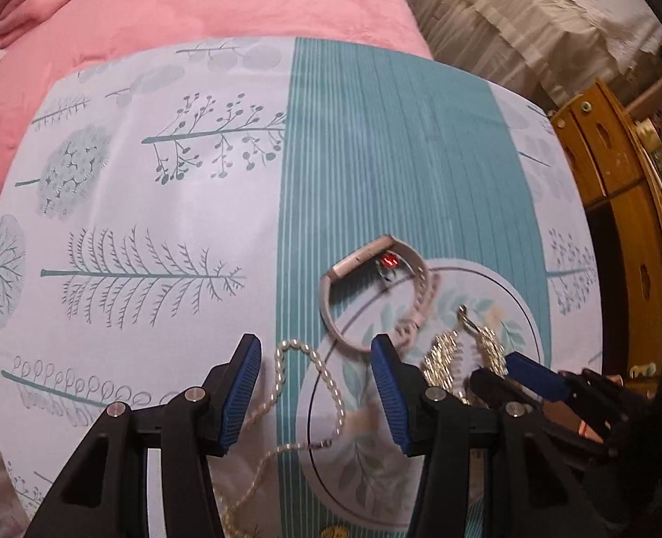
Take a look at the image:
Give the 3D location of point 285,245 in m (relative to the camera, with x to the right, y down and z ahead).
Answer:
(-0.026, -0.014, 0.160)

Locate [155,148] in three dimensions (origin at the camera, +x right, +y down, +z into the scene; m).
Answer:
(-0.123, -0.085, 0.156)

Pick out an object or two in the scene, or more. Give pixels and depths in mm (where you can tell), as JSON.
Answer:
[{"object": "watch", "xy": [374, 291], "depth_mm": 164}, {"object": "pearl necklace", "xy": [327, 376]}]

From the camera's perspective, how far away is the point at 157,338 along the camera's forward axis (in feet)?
0.44

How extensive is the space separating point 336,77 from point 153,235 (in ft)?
0.62

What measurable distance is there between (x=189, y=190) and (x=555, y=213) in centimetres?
33.3

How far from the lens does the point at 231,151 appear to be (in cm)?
16.5

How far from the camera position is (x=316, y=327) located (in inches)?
6.02

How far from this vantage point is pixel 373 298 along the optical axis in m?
0.16

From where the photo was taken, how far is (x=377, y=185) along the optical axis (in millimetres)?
180

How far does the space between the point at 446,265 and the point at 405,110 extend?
0.13 m

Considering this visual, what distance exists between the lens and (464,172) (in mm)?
200

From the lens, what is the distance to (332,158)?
178 mm

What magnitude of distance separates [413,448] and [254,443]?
0.347ft

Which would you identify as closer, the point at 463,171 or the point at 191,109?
the point at 191,109

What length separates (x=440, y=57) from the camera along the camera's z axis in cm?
100.1

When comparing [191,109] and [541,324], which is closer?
[191,109]

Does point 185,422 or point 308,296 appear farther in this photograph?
point 308,296
